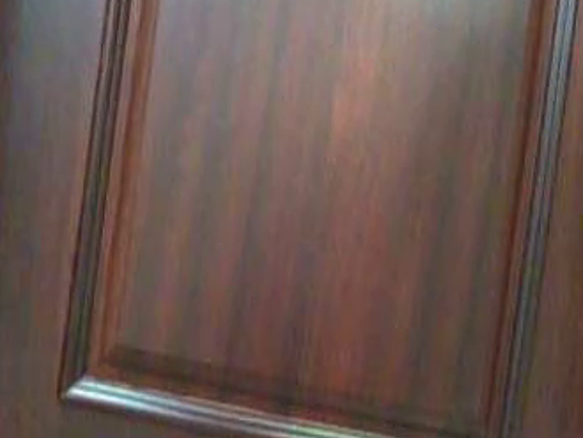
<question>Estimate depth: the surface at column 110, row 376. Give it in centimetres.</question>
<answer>54.2 cm.</answer>
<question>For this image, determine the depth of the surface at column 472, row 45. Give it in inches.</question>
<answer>23.4 in.</answer>
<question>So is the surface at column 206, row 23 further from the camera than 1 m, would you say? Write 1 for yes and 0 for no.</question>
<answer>0</answer>
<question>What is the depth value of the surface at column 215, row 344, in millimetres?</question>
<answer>552 mm.</answer>
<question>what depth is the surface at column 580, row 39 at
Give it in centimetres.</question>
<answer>60.2 cm.</answer>
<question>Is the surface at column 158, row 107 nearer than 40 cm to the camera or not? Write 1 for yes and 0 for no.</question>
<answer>0</answer>
